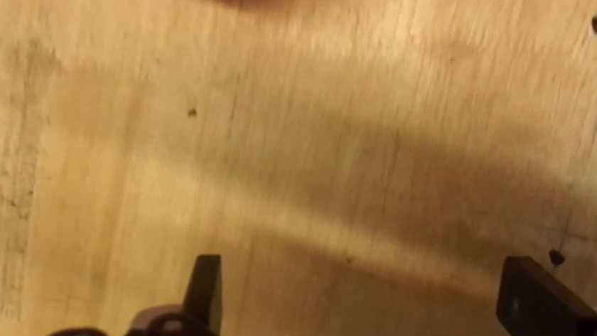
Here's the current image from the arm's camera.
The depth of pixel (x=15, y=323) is 25.3 centimeters.
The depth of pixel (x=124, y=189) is 24.0 centimeters.
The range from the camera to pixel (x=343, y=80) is 22.2 centimeters.
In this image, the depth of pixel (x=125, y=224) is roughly 24.1 centimeters.
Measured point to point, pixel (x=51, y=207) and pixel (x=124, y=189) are 4.0 centimeters apart.
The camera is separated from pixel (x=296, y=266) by 22.9 centimeters.
